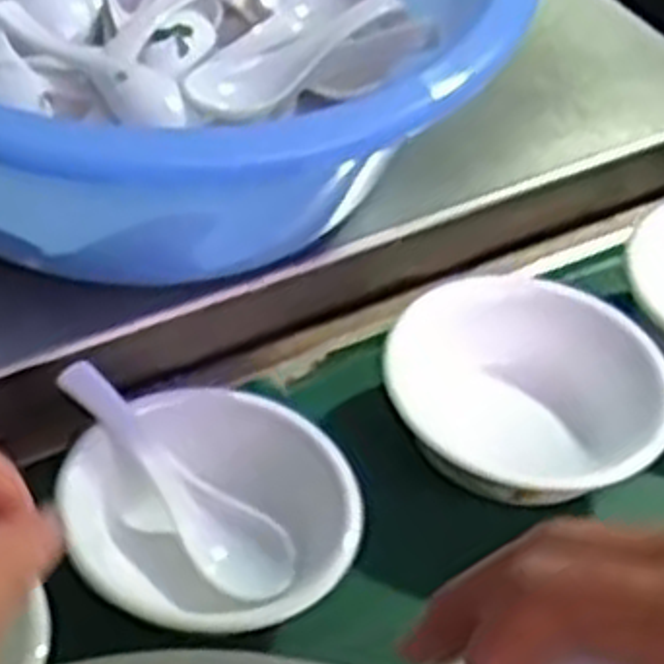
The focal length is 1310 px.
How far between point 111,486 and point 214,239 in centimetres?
11.1

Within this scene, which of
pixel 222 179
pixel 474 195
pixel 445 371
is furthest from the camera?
pixel 474 195

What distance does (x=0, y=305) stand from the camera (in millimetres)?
599

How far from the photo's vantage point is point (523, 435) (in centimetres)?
56.7

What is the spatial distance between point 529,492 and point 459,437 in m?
0.035

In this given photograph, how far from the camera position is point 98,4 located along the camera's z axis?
0.610 m

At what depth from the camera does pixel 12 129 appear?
0.468 metres

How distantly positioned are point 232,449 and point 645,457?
168 mm

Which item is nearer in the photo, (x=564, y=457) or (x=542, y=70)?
(x=564, y=457)

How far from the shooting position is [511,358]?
0.584 metres

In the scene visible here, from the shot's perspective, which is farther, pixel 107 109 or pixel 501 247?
pixel 501 247

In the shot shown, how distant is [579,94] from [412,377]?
0.231 m

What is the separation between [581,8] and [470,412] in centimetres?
28.8

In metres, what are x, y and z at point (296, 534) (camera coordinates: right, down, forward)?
(-0.014, 0.079, 0.508)

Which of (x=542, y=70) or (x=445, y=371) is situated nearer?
(x=445, y=371)

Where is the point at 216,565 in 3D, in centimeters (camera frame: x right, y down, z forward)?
(-4.4, 8.9, 49.6)

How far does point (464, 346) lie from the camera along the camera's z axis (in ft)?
1.896

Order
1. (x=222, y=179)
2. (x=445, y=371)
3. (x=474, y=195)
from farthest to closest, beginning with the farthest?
(x=474, y=195), (x=445, y=371), (x=222, y=179)

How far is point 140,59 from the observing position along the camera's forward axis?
570 mm

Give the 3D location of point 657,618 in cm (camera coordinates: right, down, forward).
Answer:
(6.1, 5.5, 25.6)

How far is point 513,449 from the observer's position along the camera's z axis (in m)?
0.556

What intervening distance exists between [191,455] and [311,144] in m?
0.129

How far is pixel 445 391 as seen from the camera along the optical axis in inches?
21.92
